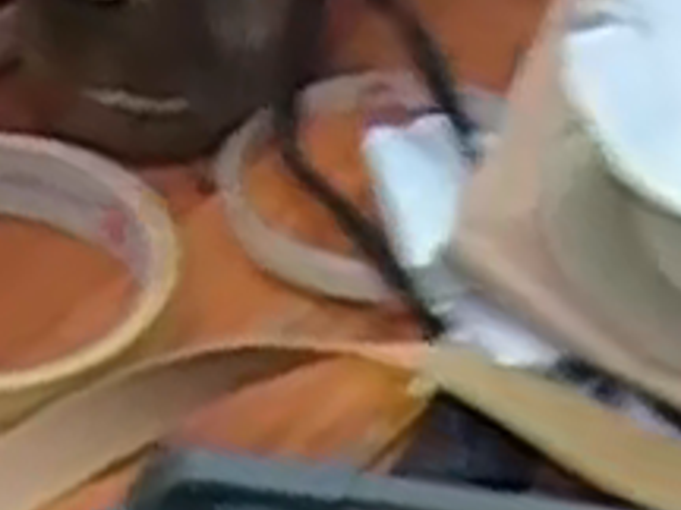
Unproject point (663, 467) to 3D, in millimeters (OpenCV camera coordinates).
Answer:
(66, 43, 481)

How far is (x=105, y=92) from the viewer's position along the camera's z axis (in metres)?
0.569

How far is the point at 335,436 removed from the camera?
1.668ft

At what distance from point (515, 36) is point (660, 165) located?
7.26 inches

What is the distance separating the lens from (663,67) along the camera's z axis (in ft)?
1.590

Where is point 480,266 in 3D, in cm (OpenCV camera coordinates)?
(3.0, 0.2, 50.5)

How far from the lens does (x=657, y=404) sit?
488mm

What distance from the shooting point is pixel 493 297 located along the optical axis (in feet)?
1.658

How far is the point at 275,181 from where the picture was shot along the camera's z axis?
0.568 meters

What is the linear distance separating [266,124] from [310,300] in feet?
0.183

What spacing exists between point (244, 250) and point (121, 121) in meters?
0.050

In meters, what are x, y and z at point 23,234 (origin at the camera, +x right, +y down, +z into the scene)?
(-0.072, -0.005, 0.541)

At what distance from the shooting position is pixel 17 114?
578mm

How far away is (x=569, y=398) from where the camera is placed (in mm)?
486

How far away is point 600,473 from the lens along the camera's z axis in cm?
47.7
